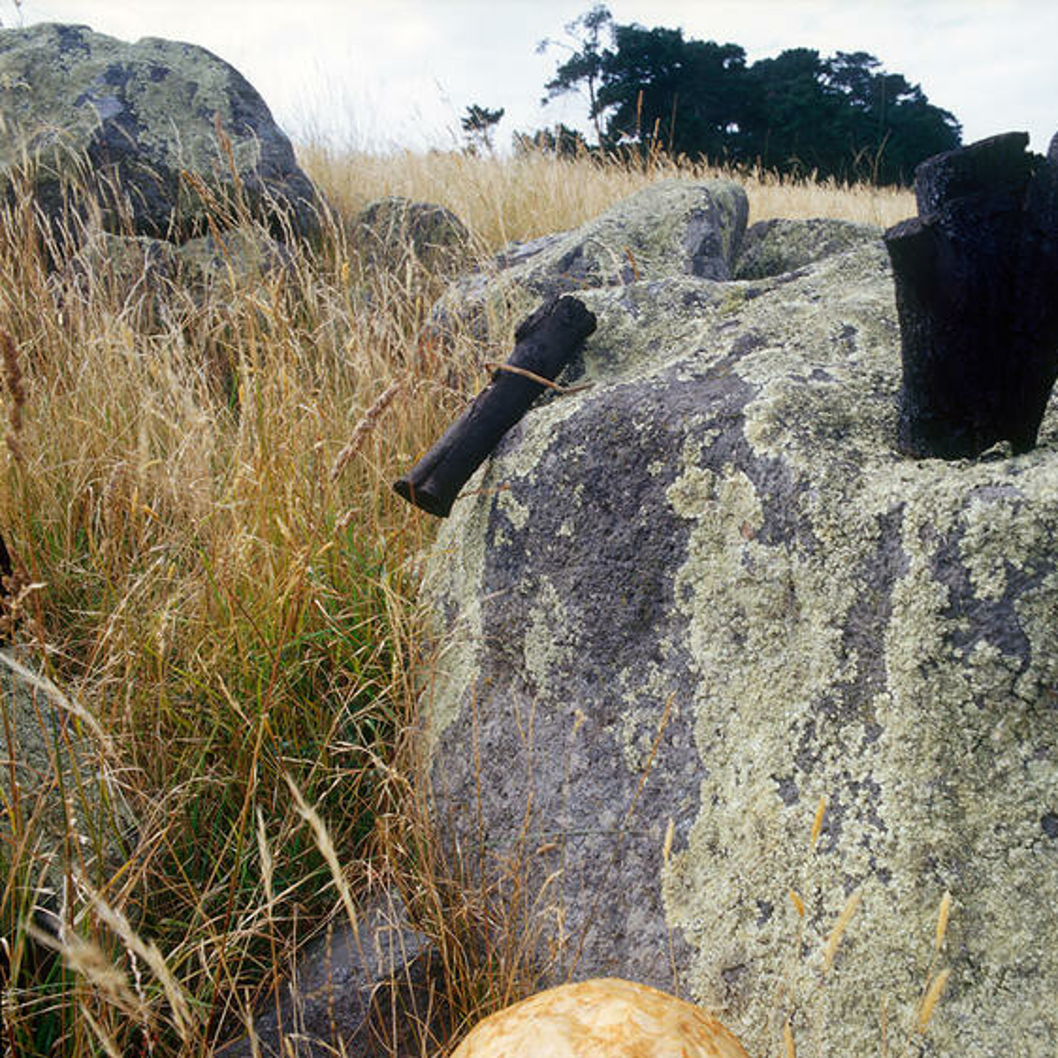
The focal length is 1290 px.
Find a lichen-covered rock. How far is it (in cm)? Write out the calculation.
Position in the image: (609, 251)
Opposite edges: (432, 315), (748, 206)
Size in the image = √((748 - 432)² + (315 - 206)²) = 334 px
True size ≈ 58.9 cm
Depth = focal length · true size / size in the image = 1290 · 58.9 / 334 = 227.5 cm
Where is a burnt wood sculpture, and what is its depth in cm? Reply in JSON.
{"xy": [1002, 275], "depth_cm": 127.1}
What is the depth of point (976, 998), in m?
1.18
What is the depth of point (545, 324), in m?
1.60
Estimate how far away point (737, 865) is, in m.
1.30
